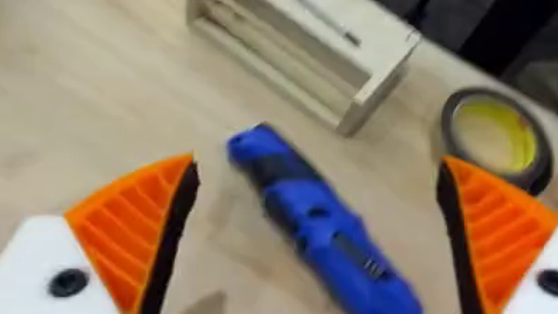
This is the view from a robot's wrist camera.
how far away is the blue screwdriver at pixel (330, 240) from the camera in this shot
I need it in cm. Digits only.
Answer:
36.5
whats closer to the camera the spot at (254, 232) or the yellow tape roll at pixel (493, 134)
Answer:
spot at (254, 232)
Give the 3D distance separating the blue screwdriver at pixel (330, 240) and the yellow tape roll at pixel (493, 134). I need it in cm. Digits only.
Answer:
22.7
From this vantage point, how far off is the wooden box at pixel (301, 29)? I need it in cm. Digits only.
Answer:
44.2
